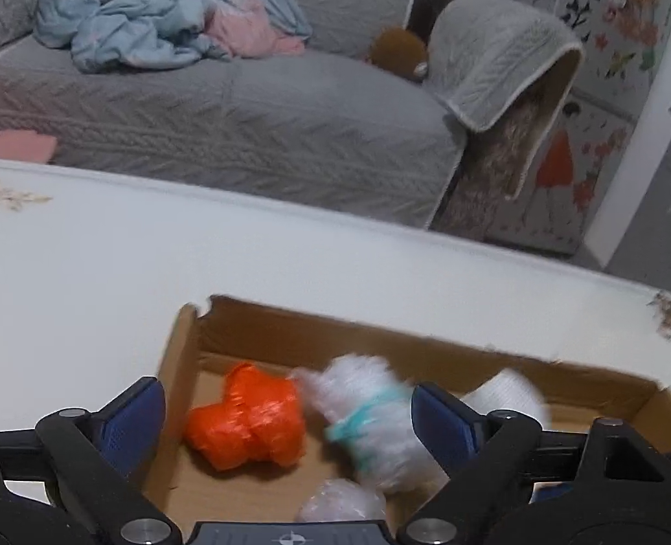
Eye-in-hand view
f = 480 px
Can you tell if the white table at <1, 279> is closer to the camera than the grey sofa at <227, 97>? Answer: Yes
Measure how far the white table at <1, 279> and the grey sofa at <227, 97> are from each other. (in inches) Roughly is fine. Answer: 32
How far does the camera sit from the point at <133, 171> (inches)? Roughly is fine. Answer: 40
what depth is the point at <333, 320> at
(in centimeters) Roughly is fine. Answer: 24
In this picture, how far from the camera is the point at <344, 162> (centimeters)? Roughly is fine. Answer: 108
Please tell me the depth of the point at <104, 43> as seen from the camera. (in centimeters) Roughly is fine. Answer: 87
